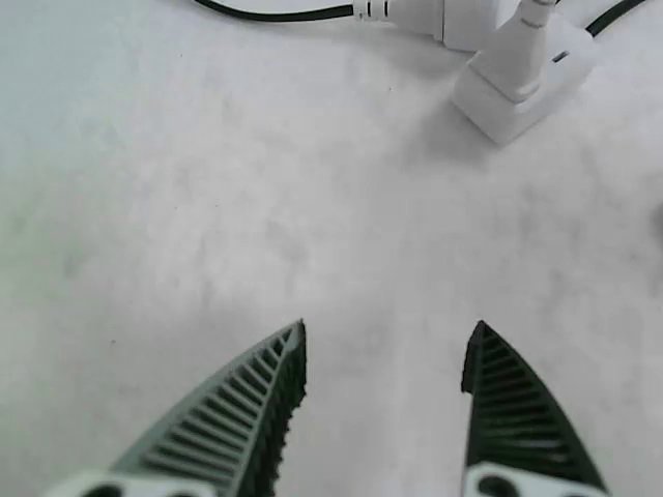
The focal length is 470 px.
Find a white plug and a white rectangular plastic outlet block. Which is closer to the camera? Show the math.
White plug: at (535, 61), depth ≈ 14.8 cm
White rectangular plastic outlet block: at (572, 54), depth ≈ 16.9 cm
Depths: 14.8 < 16.9
Closer: white plug
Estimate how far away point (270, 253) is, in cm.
17.2
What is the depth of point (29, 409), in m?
0.159
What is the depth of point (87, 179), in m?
0.190
